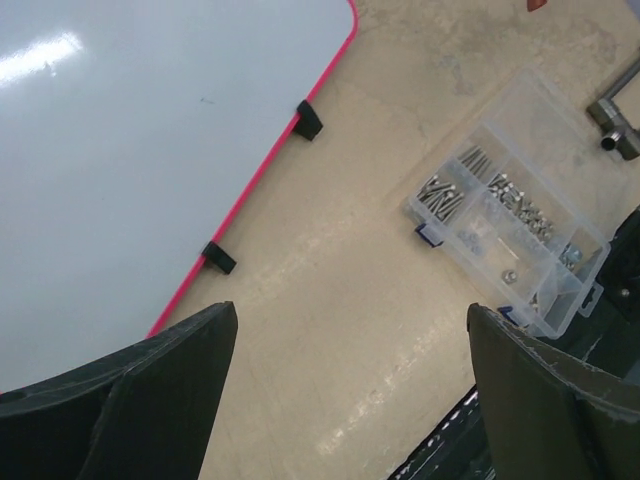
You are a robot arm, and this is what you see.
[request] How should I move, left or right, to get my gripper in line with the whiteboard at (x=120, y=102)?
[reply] Left.
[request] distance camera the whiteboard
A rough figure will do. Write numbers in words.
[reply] Twenty-eight centimetres.
